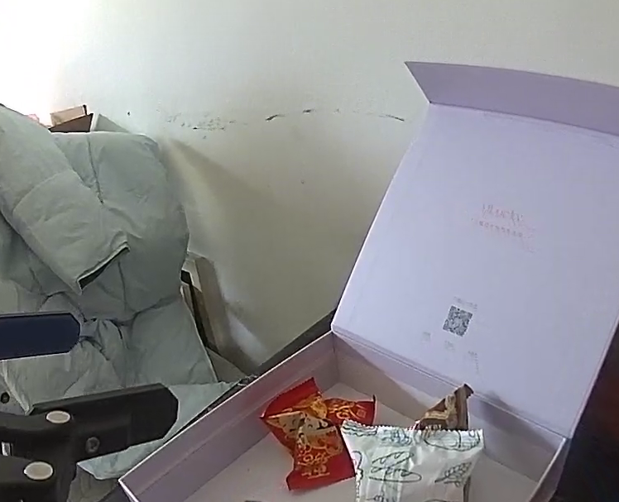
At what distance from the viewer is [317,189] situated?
0.72 meters

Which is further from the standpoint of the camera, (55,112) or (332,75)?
(55,112)

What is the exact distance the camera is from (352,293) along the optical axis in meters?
0.44

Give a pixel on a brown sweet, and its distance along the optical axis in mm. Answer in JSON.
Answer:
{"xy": [448, 413], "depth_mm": 318}

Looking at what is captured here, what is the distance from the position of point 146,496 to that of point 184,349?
1.957 ft

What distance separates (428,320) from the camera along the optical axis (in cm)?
38.1

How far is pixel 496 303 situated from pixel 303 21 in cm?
47.4

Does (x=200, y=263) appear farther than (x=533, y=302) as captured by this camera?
Yes

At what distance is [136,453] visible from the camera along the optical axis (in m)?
0.71

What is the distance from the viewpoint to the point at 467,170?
0.40 metres

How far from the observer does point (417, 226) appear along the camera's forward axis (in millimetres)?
415

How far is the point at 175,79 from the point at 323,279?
0.45m

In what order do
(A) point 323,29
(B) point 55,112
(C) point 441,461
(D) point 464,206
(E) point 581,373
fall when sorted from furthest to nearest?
(B) point 55,112 → (A) point 323,29 → (D) point 464,206 → (E) point 581,373 → (C) point 441,461

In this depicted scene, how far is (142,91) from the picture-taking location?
3.091 ft

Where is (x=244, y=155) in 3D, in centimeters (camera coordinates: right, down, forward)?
(-10.7, -15.2, 80.1)

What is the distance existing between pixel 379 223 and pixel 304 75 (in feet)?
1.04

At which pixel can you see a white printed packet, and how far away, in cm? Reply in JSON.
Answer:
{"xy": [411, 499], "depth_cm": 25.5}

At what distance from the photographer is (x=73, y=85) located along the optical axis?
1.17 meters

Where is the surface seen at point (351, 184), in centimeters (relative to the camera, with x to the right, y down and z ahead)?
(5.2, -8.8, 67.2)
